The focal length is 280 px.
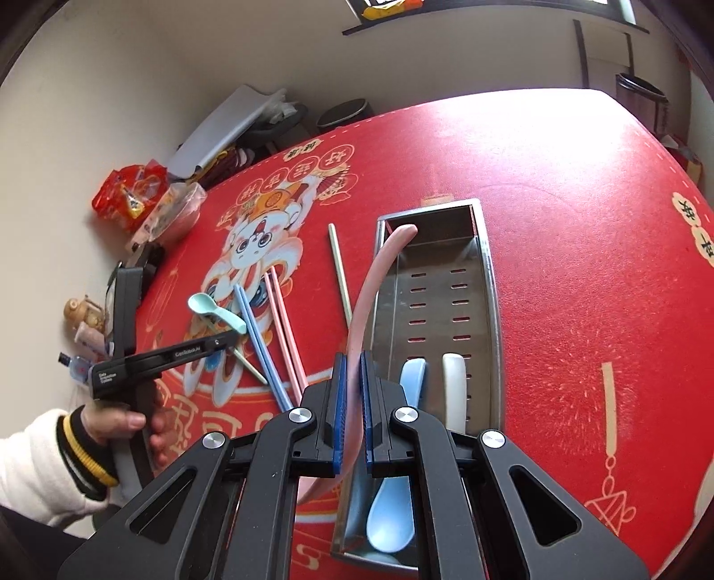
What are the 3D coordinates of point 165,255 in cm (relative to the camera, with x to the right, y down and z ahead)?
(-50.1, -11.0, 61.4)

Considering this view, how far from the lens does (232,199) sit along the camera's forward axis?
0.565m

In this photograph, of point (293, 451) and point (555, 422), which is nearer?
point (293, 451)

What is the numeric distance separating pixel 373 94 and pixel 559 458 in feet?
4.346

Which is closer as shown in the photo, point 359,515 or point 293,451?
point 293,451

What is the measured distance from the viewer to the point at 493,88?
0.824m

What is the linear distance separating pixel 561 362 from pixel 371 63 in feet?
4.084

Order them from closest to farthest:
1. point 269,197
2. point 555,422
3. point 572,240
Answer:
point 555,422 → point 572,240 → point 269,197

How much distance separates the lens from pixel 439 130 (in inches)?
14.35

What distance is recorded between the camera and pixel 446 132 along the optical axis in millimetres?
354

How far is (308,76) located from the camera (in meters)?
0.932

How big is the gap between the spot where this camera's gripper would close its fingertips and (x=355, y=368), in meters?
0.015

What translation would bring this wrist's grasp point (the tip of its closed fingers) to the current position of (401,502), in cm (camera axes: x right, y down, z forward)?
(3.1, 9.8, 1.2)

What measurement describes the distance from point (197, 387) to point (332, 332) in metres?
0.207

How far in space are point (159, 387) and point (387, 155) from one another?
20.21 inches

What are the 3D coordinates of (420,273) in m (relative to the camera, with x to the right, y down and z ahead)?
(0.064, -0.022, 0.250)

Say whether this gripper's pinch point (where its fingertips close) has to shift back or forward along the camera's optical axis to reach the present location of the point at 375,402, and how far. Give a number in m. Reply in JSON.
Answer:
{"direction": "back", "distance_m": 0.044}

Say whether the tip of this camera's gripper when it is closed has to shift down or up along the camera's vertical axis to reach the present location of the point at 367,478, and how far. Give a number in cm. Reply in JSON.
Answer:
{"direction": "down", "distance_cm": 8.8}

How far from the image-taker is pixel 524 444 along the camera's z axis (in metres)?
0.140

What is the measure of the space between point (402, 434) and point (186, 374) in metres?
0.362

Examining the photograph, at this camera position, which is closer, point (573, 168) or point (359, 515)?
point (359, 515)

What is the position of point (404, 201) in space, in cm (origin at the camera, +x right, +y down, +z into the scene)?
(6.3, -11.3, 31.0)

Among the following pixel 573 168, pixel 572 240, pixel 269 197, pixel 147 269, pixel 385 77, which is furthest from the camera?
pixel 385 77

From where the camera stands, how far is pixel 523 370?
0.549 ft

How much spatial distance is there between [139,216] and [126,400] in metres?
0.742

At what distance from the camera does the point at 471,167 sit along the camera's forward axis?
0.961 feet

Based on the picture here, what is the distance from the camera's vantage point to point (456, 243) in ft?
0.816
